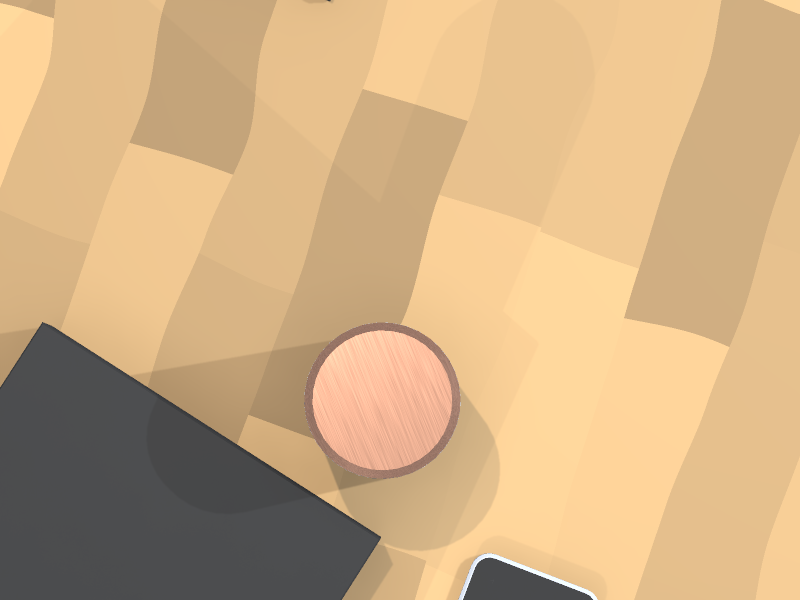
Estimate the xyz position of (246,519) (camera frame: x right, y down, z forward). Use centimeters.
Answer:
(-7.6, 10.9, 141.5)

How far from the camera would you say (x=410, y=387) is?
4.425 ft

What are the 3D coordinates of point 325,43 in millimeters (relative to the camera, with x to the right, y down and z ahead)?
(-38, -132, 1469)

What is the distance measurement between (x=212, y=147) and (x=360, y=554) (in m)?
0.224

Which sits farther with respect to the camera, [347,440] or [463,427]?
[463,427]

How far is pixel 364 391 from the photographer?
134.9cm

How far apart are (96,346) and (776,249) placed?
35.2 centimetres

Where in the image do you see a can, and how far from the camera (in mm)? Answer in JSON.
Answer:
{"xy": [382, 400], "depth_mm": 1348}

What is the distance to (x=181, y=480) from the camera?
1416mm

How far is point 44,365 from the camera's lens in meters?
1.420

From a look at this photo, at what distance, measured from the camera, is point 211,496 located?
1416 millimetres

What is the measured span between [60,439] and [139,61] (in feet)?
0.661

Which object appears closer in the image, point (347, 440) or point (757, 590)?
point (347, 440)

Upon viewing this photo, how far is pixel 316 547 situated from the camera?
1414 millimetres

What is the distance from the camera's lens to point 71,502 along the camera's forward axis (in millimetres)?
1416

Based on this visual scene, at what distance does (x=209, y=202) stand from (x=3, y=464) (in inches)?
6.75

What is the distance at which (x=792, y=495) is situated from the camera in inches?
57.31
